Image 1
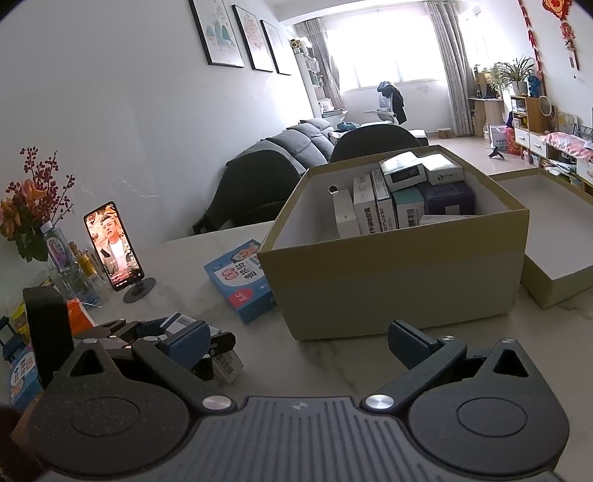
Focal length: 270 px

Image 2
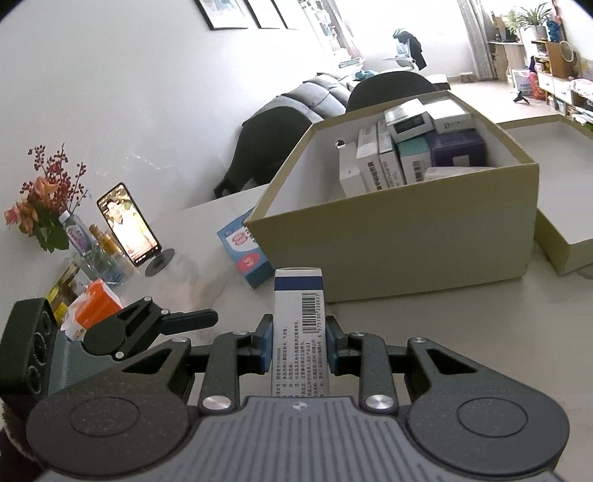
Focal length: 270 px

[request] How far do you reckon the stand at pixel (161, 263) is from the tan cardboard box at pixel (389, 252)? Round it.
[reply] 0.5 m.
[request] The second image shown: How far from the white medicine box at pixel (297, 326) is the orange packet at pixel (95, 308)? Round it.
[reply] 0.5 m.
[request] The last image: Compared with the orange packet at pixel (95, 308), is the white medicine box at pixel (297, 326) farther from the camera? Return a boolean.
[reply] False
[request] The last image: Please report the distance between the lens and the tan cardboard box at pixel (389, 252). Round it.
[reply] 0.2 m.
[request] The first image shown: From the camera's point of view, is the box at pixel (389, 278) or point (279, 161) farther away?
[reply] Point (279, 161).
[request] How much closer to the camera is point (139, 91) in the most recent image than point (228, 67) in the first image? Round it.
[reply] 0.7 m.
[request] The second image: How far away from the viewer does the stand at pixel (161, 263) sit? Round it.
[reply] 0.6 m.
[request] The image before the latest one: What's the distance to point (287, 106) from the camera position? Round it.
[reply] 2.7 m.
